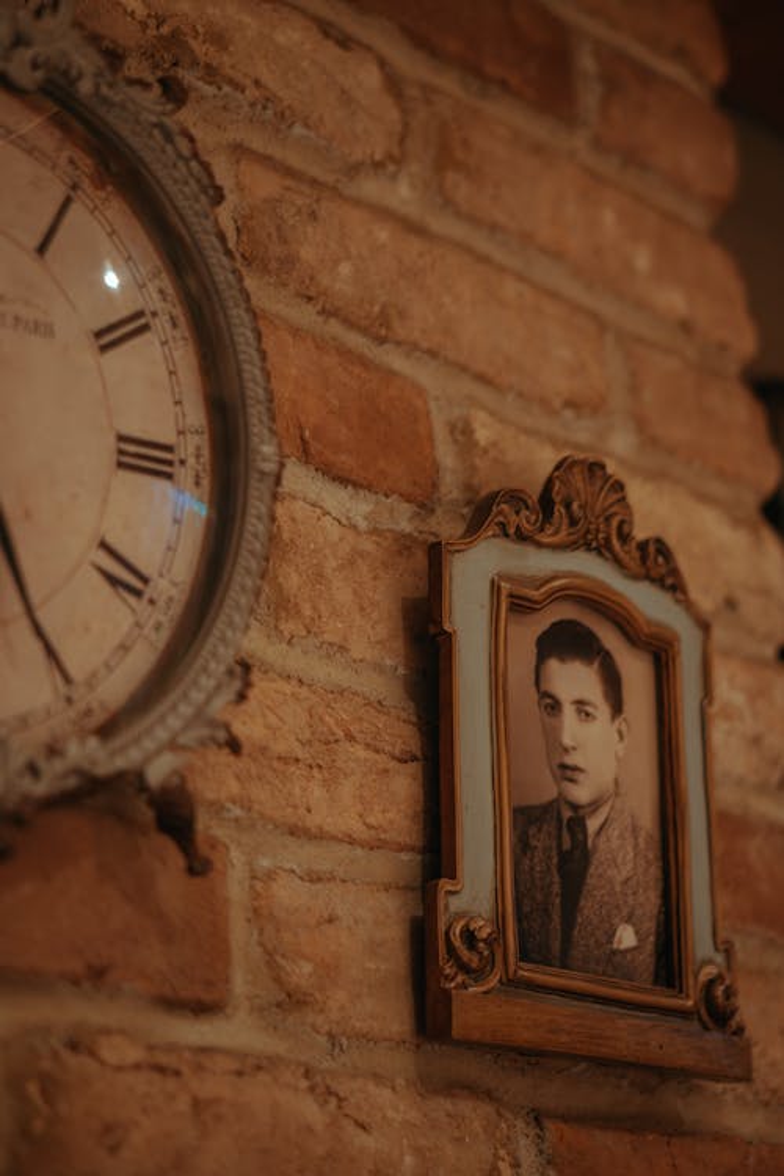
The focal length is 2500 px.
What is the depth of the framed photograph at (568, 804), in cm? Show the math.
Opposite edges: (587, 459), (587, 1060)
Actual span ≈ 25.4 cm
Apparent span = 1060 - 459 = 601 px
Distance from the camera = focal length * actual span / apparent span = 2500 * 25.4 / 601 = 105.7 cm
